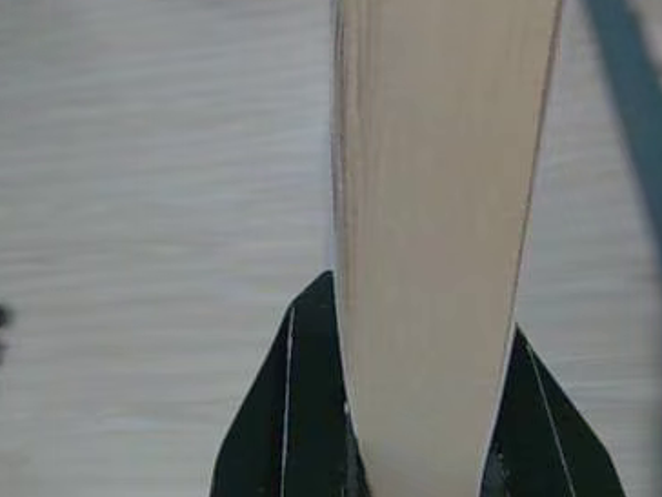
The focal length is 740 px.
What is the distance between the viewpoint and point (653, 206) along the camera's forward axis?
82.4 centimetres

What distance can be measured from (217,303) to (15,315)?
266 mm

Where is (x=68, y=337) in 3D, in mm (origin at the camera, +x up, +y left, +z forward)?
(-108, 319, 912)

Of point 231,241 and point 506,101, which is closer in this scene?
point 506,101

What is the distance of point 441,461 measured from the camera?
68 millimetres

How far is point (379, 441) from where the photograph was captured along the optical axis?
6.7cm

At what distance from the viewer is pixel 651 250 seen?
83.8cm

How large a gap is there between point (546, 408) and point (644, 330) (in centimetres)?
79.1

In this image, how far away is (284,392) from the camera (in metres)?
0.077

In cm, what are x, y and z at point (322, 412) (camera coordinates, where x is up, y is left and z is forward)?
(-1.6, 0.1, 7.3)

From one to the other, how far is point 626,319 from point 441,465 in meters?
0.804

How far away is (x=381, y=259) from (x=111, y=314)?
2.966ft

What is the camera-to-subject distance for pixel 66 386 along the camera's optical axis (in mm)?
879

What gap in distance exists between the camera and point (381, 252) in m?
0.059

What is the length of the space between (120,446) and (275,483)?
0.822 meters

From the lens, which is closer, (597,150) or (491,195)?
(491,195)

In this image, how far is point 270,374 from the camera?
8.1 centimetres

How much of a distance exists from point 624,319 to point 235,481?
809 mm

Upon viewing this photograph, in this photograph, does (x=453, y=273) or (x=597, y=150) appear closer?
(x=453, y=273)

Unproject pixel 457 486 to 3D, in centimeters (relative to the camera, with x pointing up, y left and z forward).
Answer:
(-2.2, -1.2, 6.9)

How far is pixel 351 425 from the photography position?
0.224ft
